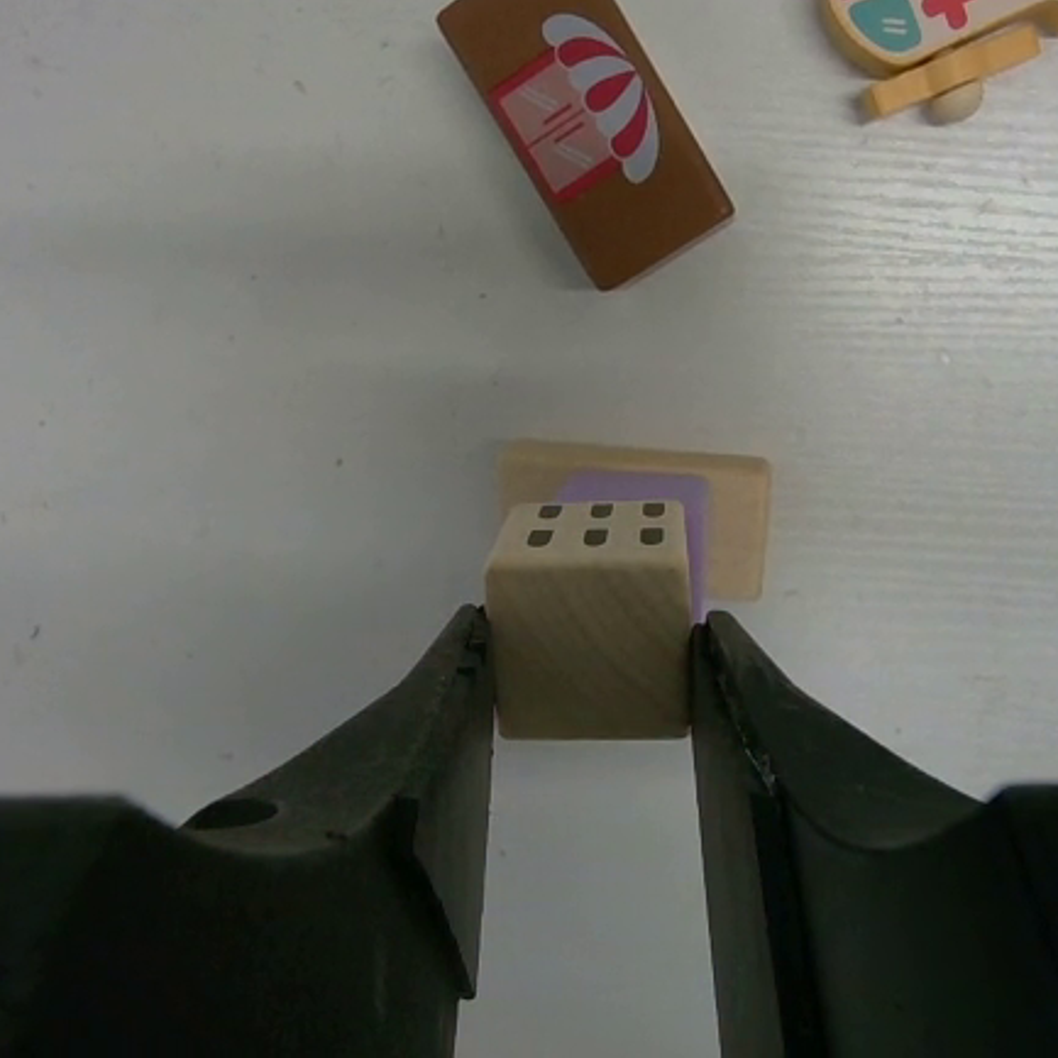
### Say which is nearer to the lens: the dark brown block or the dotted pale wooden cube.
The dotted pale wooden cube.

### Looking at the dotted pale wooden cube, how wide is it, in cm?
About 2.9 cm.

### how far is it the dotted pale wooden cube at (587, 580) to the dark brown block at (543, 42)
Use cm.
About 9.9 cm.

